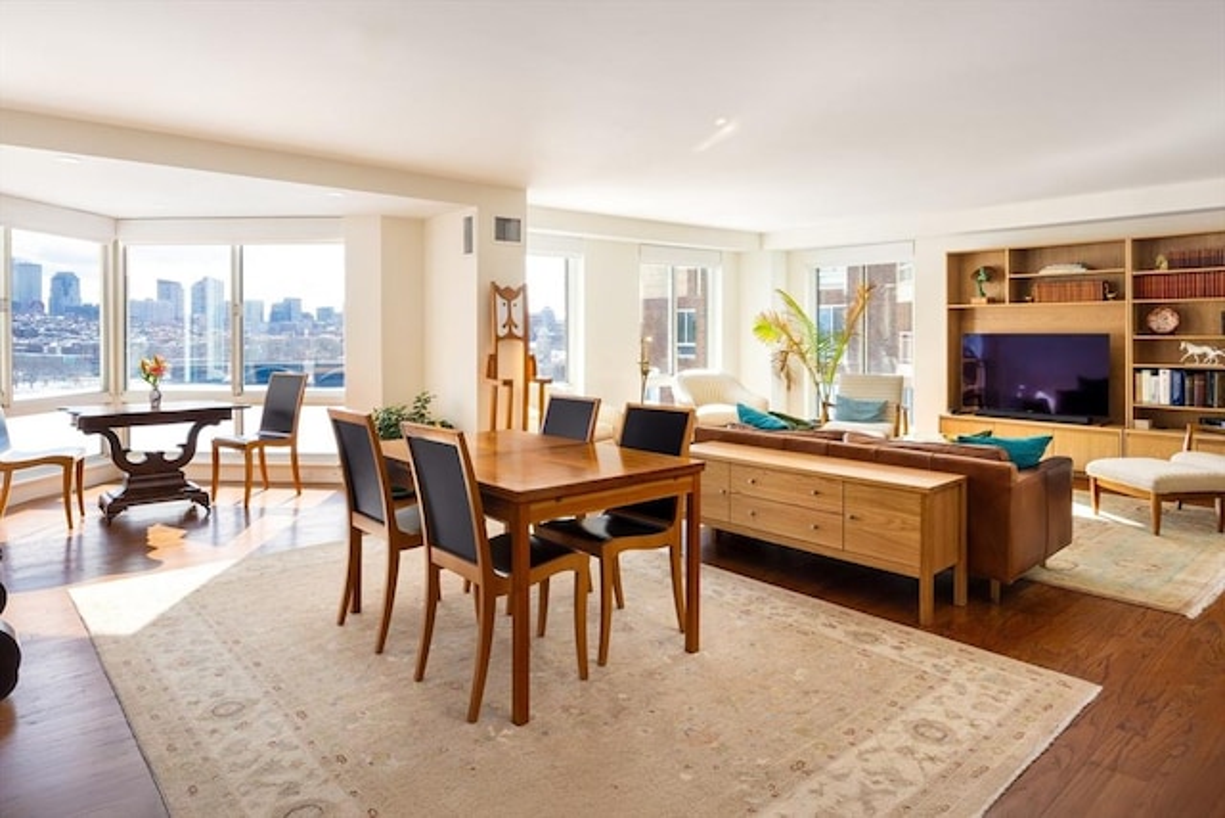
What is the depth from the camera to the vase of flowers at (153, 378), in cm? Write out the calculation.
Opposite edges: (155, 354), (155, 409)
Physical span across the line of sight ≈ 38.6 cm
Span in pixels = 409 − 354 = 55 px
Focal length ≈ 800 px
Depth = focal length × physical span ÷ span in pixels = 800 × 38.6 ÷ 55 = 561.5 cm
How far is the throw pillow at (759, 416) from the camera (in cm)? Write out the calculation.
Opposite edges: (736, 411), (789, 428)
Physical span across the line of sight ≈ 34.0 cm
Span in pixels = √((789 − 736)² + (428 − 411)²) = 56 px
Depth = focal length × physical span ÷ span in pixels = 800 × 34.0 ÷ 56 = 485.7 cm
